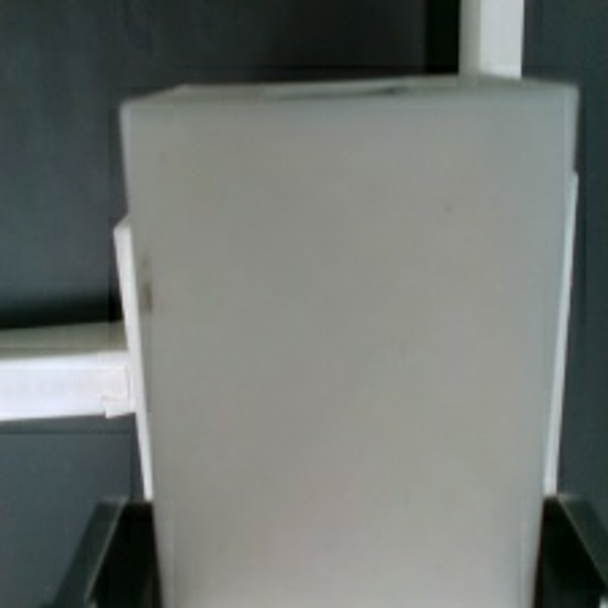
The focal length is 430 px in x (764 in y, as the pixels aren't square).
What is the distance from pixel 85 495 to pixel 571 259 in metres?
0.309

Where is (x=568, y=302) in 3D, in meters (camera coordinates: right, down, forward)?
(0.153, 0.001, 0.253)

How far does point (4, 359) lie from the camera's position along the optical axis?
0.235 meters

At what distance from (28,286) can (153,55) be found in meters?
0.111

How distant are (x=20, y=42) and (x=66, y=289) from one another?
8.0cm

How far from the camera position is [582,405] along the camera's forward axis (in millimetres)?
265

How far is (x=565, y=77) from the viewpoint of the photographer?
0.233m

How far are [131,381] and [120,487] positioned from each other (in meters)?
0.063

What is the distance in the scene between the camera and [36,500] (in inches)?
10.98

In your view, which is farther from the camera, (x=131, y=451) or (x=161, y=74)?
(x=131, y=451)

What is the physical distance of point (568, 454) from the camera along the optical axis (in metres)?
0.271

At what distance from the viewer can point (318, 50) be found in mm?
232

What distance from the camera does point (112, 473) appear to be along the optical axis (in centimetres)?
27.5

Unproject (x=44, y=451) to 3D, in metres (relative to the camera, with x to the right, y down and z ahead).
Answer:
(-0.167, 0.055, 0.273)

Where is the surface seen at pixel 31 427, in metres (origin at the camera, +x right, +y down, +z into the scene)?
(-0.174, 0.045, 0.270)

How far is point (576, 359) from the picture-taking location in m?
0.260

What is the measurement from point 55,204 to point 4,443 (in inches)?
3.86

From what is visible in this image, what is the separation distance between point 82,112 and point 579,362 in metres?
0.301

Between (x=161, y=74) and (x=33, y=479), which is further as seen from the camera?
(x=33, y=479)

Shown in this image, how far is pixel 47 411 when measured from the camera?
0.238m
